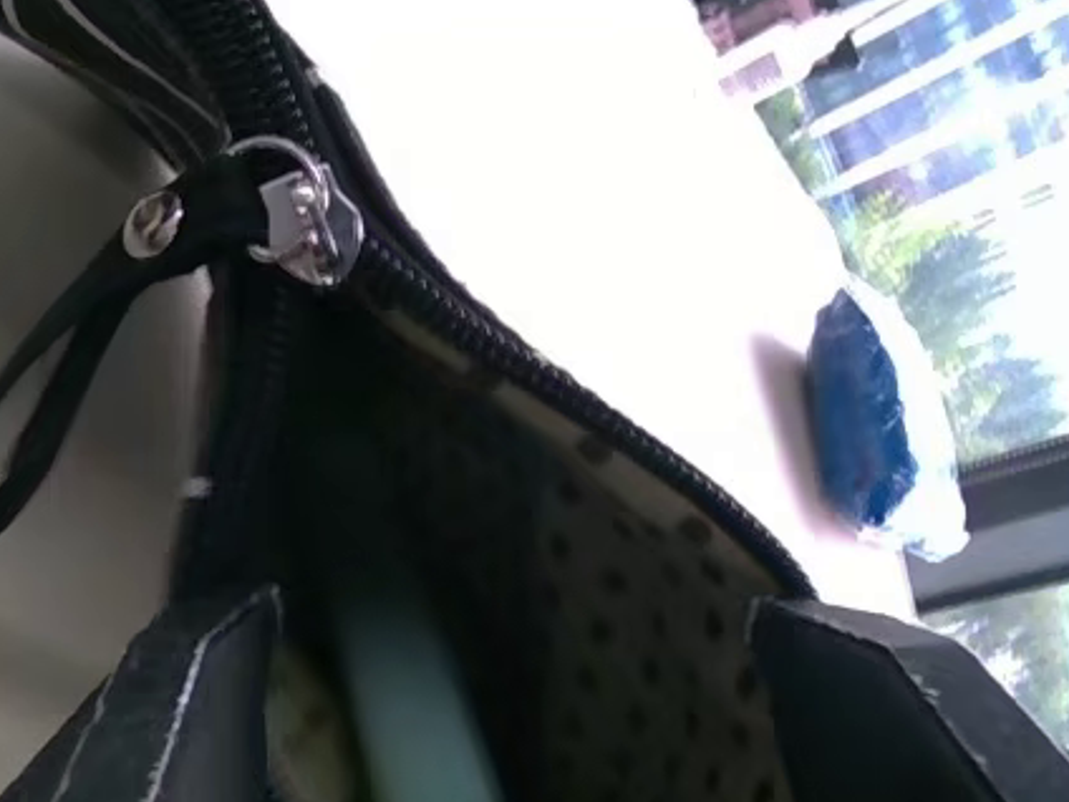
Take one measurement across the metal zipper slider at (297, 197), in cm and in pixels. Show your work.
Physical size ~ 1.6 cm
Endpoints: (285, 140), (317, 285)
Size in the image = sqrt((317 - 285)**2 + (285 - 140)**2) = 148 px
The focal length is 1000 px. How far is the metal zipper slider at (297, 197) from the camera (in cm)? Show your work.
Depth = focal length * physical size / size in the image = 1000 * 1.6 / 148 = 10.8 cm
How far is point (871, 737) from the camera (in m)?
0.077
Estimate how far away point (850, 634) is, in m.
0.082
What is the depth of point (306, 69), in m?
0.115
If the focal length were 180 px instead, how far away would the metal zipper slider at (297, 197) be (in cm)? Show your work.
Depth = focal length * physical size / size in the image = 180 * 1.6 / 148 = 1.9 cm
